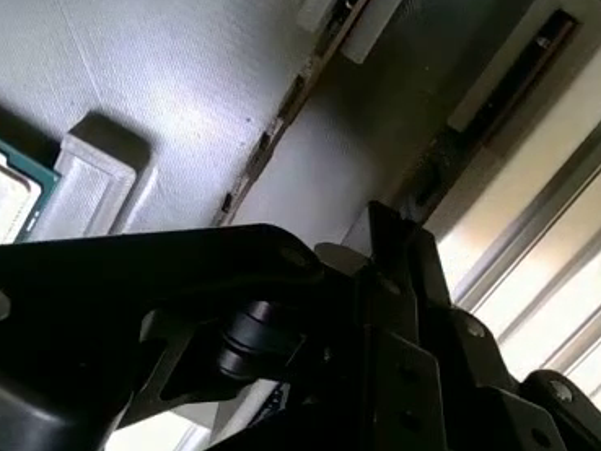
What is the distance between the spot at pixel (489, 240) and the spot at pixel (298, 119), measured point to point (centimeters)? 6.1 cm
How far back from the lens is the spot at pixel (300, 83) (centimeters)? 14.9 cm
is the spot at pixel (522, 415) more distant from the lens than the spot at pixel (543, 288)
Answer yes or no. No
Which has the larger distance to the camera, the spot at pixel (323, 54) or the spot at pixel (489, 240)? The spot at pixel (489, 240)
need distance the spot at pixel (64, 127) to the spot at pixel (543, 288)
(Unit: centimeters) 13.2 cm
